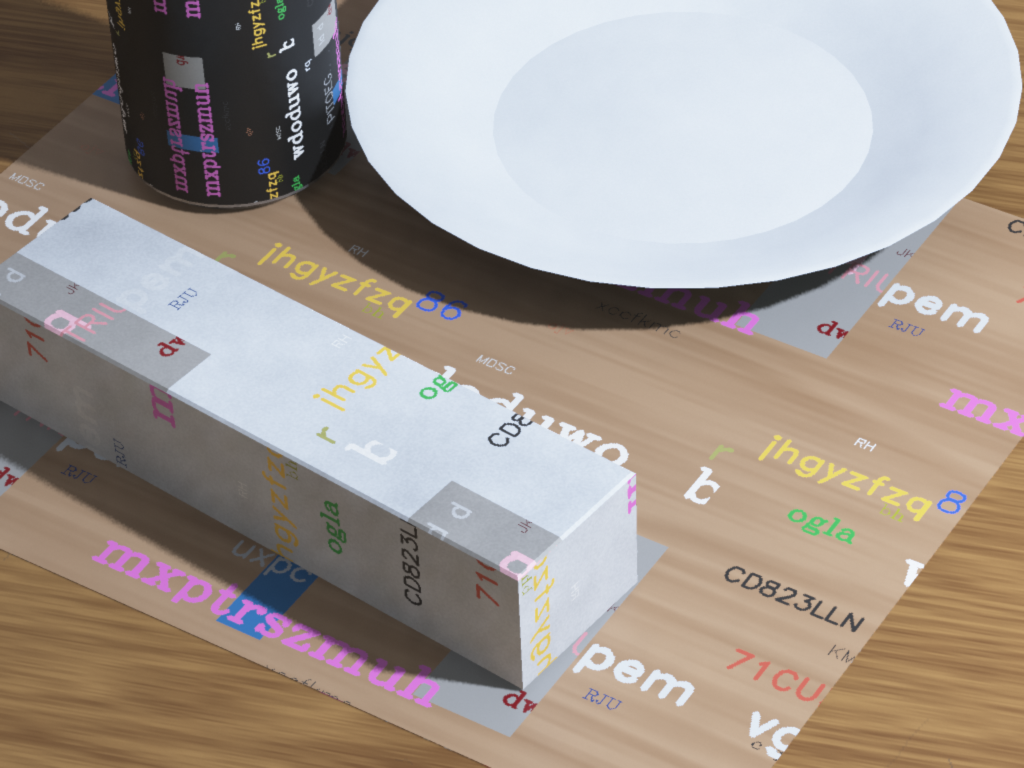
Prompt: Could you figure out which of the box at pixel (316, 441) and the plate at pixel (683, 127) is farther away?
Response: The plate

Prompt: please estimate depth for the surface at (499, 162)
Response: 41.8in

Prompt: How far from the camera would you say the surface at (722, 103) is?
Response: 42.5in

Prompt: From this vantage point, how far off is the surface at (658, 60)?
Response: 43.2in

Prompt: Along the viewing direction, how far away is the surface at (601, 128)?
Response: 42.3in

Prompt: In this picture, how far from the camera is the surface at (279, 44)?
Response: 40.1in

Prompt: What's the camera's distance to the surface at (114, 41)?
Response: 40.8in

